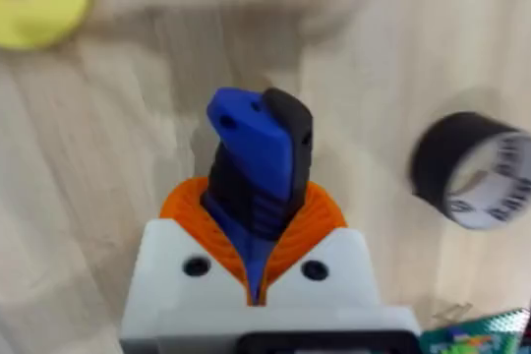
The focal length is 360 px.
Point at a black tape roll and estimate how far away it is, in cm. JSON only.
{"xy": [480, 182], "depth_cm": 30.7}
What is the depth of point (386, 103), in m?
0.282
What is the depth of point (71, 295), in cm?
29.8
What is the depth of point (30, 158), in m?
0.246
